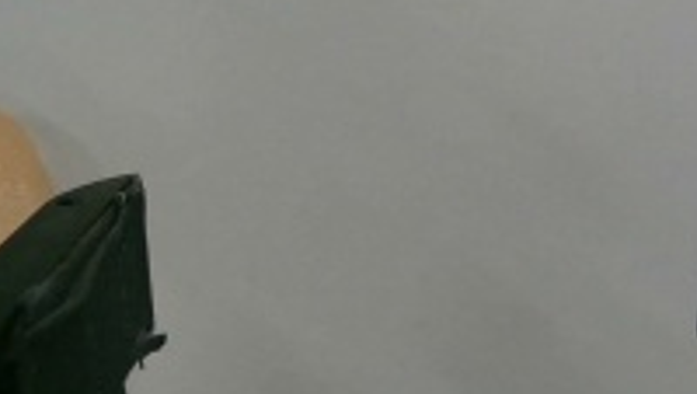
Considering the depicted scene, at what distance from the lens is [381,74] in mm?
219

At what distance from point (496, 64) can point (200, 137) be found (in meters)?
0.089

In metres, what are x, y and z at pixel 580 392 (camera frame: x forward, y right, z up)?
(0.185, 0.057, -0.048)

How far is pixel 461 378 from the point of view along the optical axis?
18.5 centimetres

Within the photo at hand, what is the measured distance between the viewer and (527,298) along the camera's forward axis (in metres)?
0.194

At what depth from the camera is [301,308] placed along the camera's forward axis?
18.9 cm

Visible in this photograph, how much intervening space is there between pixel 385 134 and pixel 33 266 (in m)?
0.145

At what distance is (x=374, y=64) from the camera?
0.723ft

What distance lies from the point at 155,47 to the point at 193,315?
8.0cm

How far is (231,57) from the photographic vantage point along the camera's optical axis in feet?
0.715

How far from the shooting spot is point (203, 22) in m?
0.222

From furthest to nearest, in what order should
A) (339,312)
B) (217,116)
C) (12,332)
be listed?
(217,116), (339,312), (12,332)

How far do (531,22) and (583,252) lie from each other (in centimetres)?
7.5

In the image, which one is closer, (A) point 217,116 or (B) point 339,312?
(B) point 339,312

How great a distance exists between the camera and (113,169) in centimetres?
20.1

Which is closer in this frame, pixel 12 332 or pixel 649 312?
pixel 12 332

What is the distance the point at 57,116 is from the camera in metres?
0.206

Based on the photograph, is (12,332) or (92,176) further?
(92,176)

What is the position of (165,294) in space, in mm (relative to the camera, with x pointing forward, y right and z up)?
(188, -45, -24)

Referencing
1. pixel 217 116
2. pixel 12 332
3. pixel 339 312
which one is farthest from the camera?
pixel 217 116

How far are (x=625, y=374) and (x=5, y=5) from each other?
0.199 metres

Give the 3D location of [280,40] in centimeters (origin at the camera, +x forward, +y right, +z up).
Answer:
(22.2, -2.0, 4.6)

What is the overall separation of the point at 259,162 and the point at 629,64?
115mm
